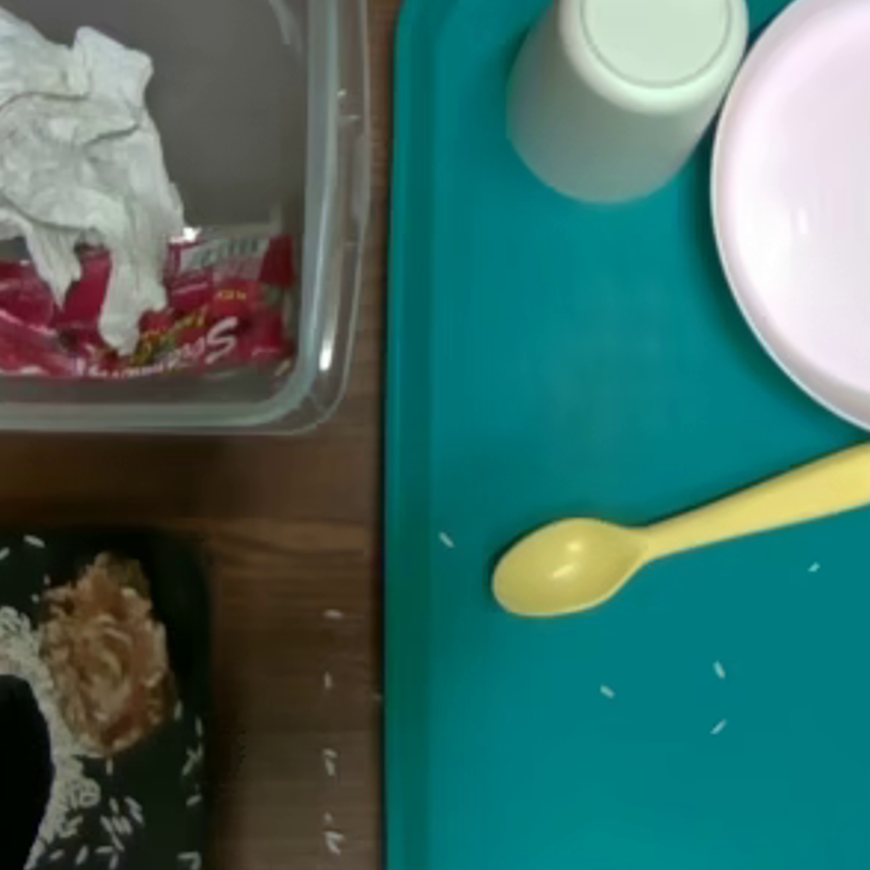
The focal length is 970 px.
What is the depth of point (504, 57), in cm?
36.2
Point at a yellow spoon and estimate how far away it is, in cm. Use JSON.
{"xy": [569, 566], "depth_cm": 35.0}
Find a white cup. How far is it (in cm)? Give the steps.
Position in the image: (634, 45)
Edge pixels: (546, 13), (711, 117)
Size in the image = √((711 − 546)² + (117 − 13)²) = 195 px
Physical size ≈ 5.9 cm
Depth = focal length × physical size / size in the image = 970 × 5.9 / 195 = 29.3 cm
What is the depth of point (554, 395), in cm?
36.3
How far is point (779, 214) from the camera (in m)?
0.367
